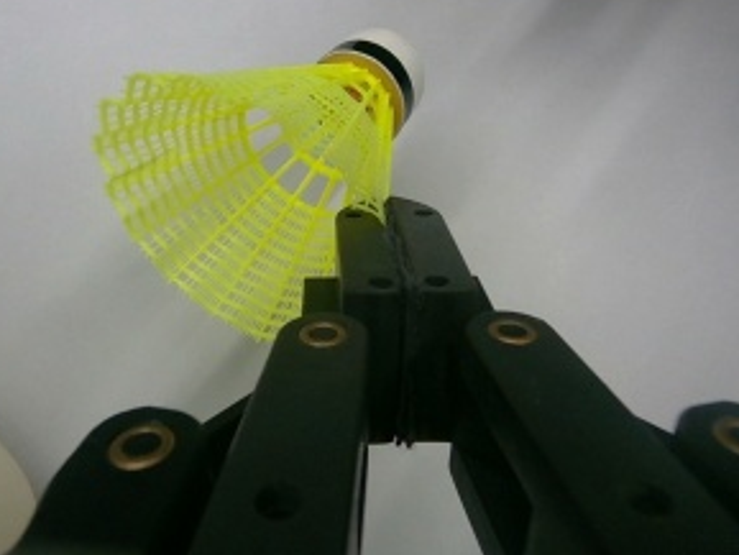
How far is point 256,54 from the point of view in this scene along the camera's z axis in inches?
7.77

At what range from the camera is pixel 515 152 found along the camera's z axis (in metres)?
0.190

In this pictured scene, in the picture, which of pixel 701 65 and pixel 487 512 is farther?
pixel 701 65

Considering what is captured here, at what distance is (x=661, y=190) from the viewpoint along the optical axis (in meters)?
0.188

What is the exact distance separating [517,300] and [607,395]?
0.110 metres

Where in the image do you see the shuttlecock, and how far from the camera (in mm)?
[244,175], 142 mm

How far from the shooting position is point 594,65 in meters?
0.202

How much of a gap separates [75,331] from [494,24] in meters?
0.180

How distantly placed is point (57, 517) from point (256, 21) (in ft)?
0.627

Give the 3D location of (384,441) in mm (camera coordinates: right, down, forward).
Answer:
(2, 26, 89)

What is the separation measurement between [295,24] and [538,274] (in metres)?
0.125

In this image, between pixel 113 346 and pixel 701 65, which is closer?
pixel 113 346

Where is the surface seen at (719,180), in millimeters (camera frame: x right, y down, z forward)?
(117, -33, 190)

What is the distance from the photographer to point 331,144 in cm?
12.5

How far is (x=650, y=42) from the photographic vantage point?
0.677 ft

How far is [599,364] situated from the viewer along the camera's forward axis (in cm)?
16.9

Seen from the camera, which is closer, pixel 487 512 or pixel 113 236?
pixel 487 512

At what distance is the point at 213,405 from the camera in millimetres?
160
